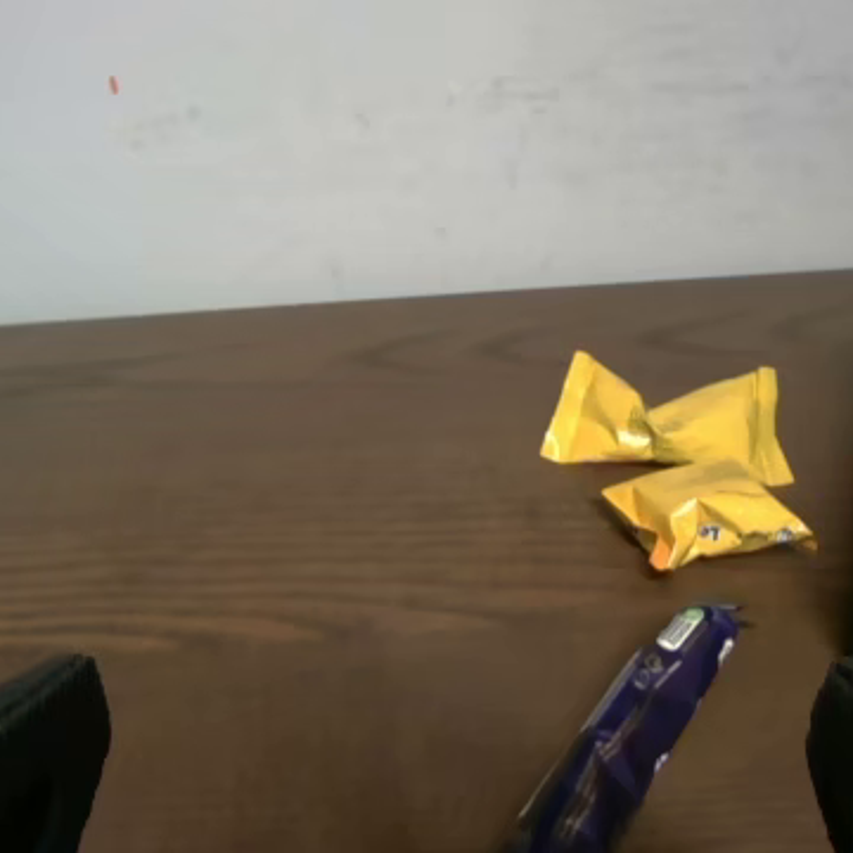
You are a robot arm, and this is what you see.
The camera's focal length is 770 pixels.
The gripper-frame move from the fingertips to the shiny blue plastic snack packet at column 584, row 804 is 38 millimetres to the right, 117 millimetres down and 76 millimetres forward.
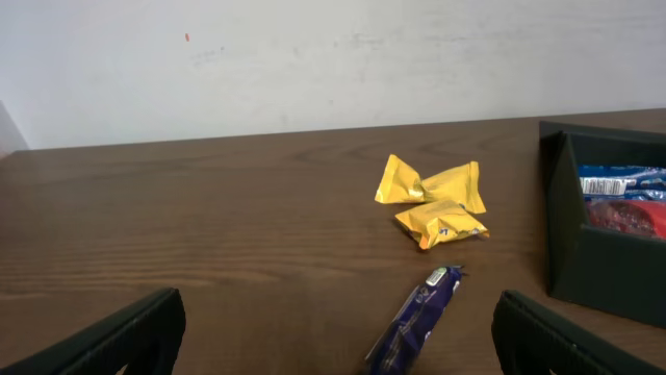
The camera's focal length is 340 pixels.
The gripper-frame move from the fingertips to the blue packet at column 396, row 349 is 43 millimetres to the right, 128 millimetres down and 88 millimetres forward.
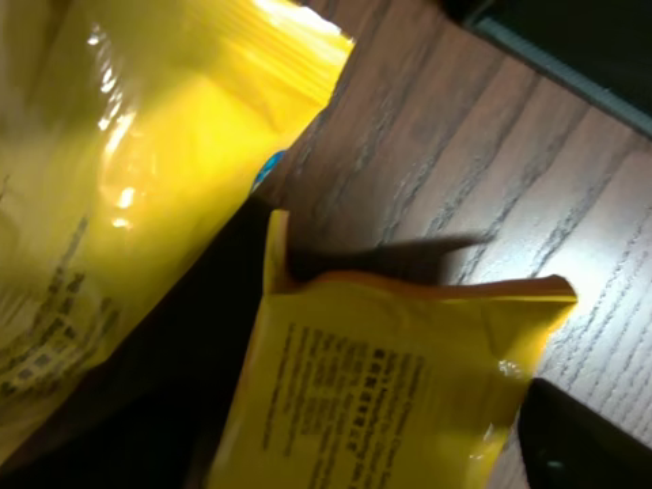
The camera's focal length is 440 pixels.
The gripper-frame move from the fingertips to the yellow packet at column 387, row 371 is 7 millimetres to the right, 22 millimetres up and 15 millimetres back.
